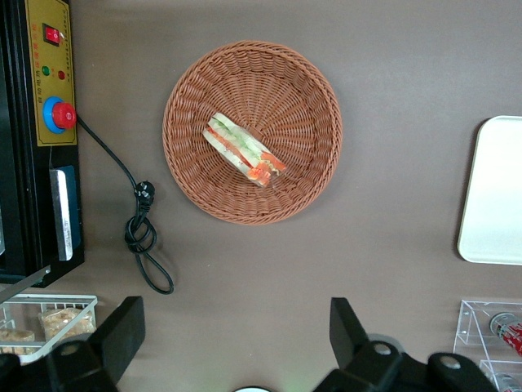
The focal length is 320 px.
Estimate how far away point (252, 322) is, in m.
0.644
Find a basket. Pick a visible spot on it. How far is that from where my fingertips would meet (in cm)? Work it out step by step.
Where the fingertips would meet: at (239, 301), depth ≈ 16.3 cm
Basket: at (297, 82), depth ≈ 52.1 cm
Forward = object depth − fingertip depth = 52.1 − 16.3 = 35.8 cm
Right of the fingertips ≈ 6.8 cm
Down from the fingertips ≈ -24.6 cm
Distance = √(forward² + right² + down²) = √(35.8² + 6.8² + (-24.6)²) = 44.0 cm
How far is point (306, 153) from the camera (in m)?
0.554
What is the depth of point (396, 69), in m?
0.533
